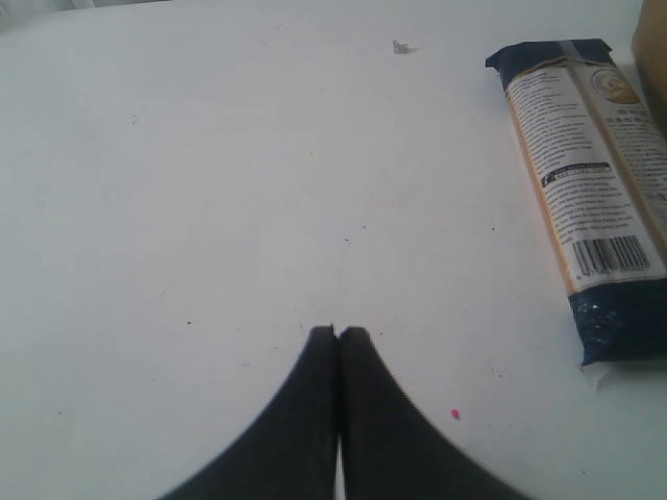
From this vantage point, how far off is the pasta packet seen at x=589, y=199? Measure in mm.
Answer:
308 mm
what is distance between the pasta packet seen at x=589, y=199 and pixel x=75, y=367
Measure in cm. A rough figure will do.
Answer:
31 cm
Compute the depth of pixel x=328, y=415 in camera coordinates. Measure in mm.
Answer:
81 mm
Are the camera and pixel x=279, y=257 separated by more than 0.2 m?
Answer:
Yep
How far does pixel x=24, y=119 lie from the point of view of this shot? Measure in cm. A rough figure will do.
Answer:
50 cm
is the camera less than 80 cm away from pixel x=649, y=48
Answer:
Yep
